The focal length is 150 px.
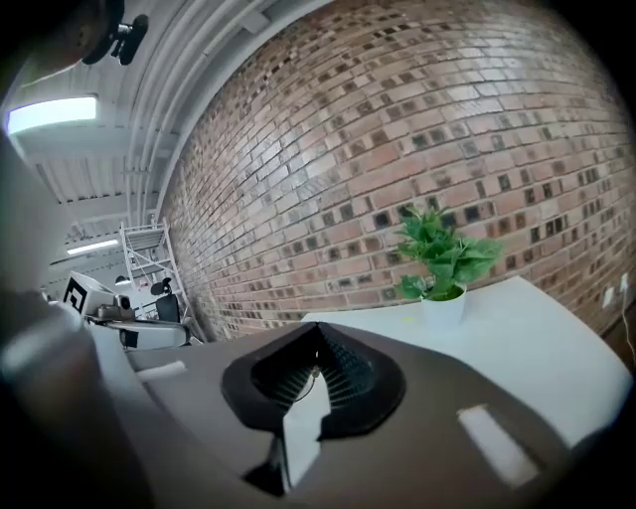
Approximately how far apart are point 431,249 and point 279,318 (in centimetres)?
73.1

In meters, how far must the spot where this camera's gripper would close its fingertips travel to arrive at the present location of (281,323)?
0.734

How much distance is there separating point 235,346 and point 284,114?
29.62 inches

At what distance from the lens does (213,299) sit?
1.091 m

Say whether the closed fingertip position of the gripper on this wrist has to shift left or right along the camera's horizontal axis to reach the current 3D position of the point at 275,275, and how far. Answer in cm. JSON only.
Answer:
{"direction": "left", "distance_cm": 19.8}

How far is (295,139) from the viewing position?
496mm

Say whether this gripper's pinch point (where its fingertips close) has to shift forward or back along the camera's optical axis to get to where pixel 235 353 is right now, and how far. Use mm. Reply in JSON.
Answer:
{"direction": "back", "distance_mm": 52}

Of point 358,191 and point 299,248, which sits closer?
point 358,191

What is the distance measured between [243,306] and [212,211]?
651mm

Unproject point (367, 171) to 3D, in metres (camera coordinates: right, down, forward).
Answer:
(0.144, -0.239, 0.418)

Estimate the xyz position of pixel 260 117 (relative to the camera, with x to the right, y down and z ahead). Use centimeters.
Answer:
(-27.8, -62.1, 54.4)

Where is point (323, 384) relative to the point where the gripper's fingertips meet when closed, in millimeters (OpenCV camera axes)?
(13, 193, 114)

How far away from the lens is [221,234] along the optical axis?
0.829 m

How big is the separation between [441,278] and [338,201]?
1.197ft

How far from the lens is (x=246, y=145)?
1.999 ft

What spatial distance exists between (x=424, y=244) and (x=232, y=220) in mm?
862

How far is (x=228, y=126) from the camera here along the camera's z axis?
2.136ft

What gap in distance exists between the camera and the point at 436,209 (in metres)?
0.353

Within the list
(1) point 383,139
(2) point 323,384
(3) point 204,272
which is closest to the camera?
(2) point 323,384

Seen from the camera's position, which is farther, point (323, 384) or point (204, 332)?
point (204, 332)

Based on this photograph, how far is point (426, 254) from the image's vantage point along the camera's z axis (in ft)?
0.919

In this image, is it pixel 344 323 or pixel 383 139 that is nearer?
pixel 383 139

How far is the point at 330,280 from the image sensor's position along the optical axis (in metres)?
0.552

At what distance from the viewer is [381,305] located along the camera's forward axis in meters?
0.481

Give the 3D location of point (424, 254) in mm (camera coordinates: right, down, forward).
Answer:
(225, 11, 285)

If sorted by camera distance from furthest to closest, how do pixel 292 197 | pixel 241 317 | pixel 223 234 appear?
pixel 241 317 > pixel 223 234 > pixel 292 197

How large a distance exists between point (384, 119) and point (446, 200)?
30.5 cm
